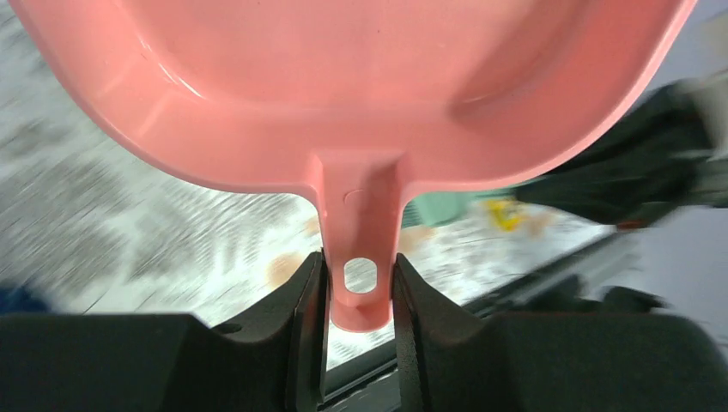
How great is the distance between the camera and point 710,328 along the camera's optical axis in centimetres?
68.5

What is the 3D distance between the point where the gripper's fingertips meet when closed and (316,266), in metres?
0.030

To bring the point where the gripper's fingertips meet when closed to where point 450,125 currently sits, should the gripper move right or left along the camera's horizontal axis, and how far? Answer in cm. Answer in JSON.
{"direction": "right", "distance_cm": 2.9}

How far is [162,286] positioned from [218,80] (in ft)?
0.869

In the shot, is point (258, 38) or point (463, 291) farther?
point (463, 291)

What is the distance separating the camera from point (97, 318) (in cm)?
3.5

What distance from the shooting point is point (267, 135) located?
0.113 metres

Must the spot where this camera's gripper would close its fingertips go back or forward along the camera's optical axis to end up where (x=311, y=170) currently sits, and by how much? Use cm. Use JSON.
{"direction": "back", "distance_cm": 4.4}

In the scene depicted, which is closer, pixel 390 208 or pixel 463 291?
pixel 390 208

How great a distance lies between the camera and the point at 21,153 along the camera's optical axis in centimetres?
27.3

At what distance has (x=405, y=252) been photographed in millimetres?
453

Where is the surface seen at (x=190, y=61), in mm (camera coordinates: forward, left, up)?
(108, 52, 44)

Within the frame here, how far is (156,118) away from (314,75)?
46 millimetres

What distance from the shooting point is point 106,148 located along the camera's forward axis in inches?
11.80

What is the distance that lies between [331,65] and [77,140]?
0.284 metres

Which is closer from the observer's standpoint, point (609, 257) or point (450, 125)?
point (450, 125)

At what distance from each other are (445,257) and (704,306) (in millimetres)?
577

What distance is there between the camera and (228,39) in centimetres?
10.4

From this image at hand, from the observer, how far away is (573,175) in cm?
29.1

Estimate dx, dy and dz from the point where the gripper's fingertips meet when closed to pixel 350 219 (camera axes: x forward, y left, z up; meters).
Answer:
(-0.034, 0.002, 0.016)

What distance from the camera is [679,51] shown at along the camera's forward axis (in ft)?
2.037

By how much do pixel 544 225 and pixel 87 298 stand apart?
1.973ft

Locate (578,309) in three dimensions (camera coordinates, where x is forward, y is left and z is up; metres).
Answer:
(0.556, -0.323, -0.151)

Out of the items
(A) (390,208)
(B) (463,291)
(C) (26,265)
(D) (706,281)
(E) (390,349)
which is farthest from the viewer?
(D) (706,281)

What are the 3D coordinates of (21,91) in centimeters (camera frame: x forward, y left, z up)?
(27.4, 25.8, 8.9)

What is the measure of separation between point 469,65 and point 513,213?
1.531ft

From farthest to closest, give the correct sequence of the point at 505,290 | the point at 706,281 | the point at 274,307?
the point at 706,281, the point at 505,290, the point at 274,307
